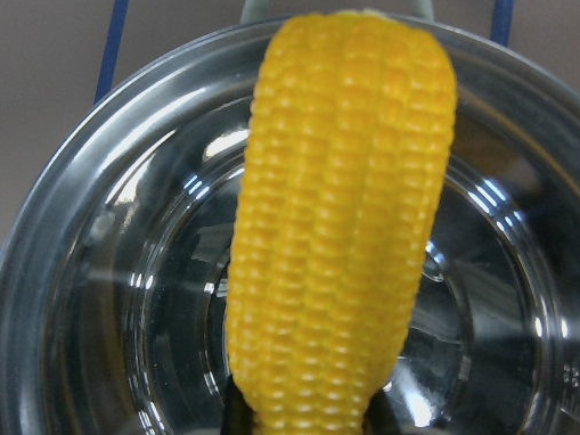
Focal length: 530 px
Q1. how far left right up down to get on the corn located at column 353, row 106
A1. right: 0.3 in and up: 3.4 in

